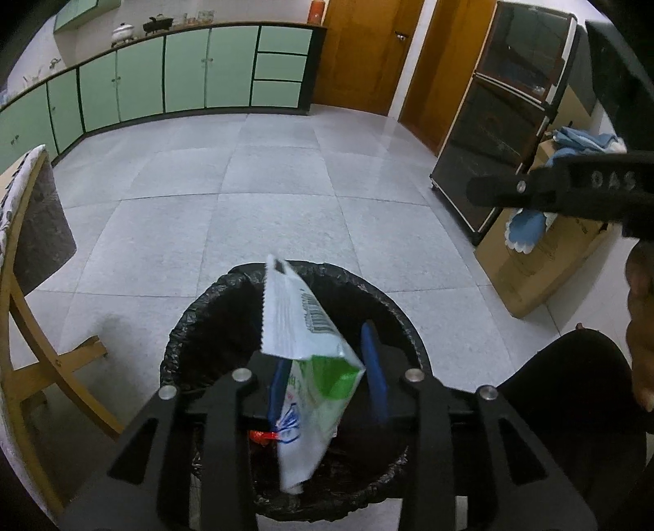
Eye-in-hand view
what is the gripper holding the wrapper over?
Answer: it's holding the wrapper over a round bin with a black liner.
Pixel [226, 62] and the dark cabinet located at [502, 143]: which one is nearer to the camera?
Answer: Looks like the dark cabinet located at [502, 143].
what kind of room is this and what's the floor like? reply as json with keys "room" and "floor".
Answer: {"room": "kitchen", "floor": "light grey tiles"}
how far is pixel [411, 353] from the dark cabinet located at [502, 143] in real life
Answer: 98.2 centimetres or so.
Who is nearer to the camera, pixel [484, 253] or the cardboard box located at [543, 261]?
Answer: The cardboard box located at [543, 261] is closer to the camera.
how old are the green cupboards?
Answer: there's no way to tell the age of the green cupboards from this photo.
